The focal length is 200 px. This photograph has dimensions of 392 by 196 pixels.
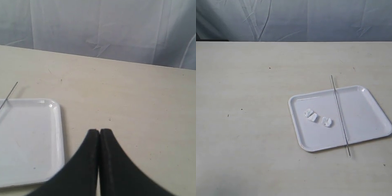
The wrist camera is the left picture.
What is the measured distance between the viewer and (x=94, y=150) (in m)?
0.09

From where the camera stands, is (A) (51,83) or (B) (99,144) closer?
(B) (99,144)

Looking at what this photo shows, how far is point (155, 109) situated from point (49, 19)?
50.8 cm

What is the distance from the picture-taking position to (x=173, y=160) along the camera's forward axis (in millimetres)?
351

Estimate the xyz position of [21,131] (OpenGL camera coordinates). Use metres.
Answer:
(-0.133, -0.058, -0.363)

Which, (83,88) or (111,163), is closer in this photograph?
(111,163)

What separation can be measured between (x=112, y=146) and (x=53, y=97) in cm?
38.1

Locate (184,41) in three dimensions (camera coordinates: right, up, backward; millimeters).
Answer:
(317, 206, -745)

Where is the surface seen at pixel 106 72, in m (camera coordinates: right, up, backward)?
(0.025, 0.073, -0.592)

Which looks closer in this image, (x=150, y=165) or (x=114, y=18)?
(x=150, y=165)

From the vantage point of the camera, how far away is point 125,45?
0.76 meters

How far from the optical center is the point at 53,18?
0.73 m

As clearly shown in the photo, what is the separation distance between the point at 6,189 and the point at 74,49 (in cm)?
59.9

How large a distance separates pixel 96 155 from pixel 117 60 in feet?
2.42

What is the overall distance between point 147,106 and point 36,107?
24.7 cm

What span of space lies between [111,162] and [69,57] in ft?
1.98

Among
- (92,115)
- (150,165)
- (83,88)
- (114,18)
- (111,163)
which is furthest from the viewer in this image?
(114,18)

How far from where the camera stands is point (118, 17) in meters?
0.71

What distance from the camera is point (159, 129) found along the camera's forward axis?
16.20 inches

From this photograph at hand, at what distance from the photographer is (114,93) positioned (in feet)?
1.66

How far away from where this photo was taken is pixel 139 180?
0.07 metres

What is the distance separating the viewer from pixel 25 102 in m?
0.42

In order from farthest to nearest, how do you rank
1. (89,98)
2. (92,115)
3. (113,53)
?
1. (113,53)
2. (89,98)
3. (92,115)
